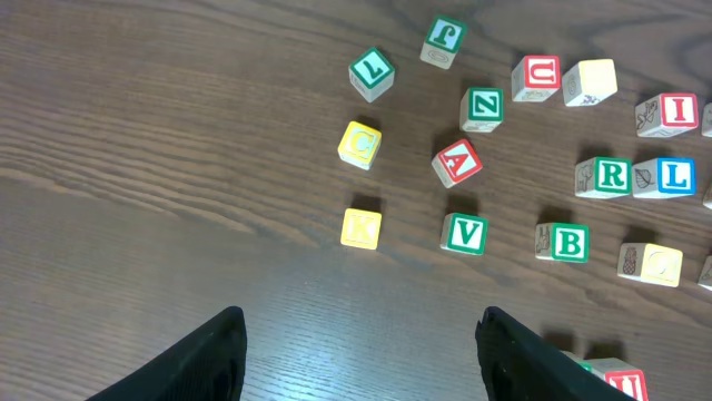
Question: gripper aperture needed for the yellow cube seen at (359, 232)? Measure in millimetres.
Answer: It's about 30 millimetres across.

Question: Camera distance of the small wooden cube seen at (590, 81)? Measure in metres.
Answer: The depth is 0.307 metres.

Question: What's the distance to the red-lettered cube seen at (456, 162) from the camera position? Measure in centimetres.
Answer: 30.3 centimetres.

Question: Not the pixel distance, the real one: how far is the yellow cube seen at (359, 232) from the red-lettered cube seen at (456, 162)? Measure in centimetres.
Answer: I get 10.0 centimetres.

